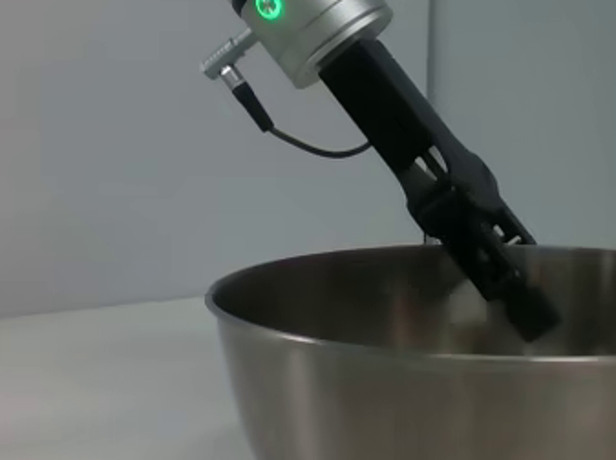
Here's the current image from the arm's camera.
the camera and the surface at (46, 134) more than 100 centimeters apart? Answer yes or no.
no
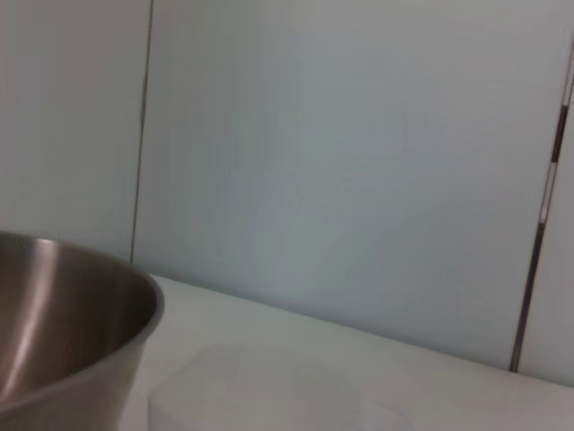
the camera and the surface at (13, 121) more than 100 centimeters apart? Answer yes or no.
no
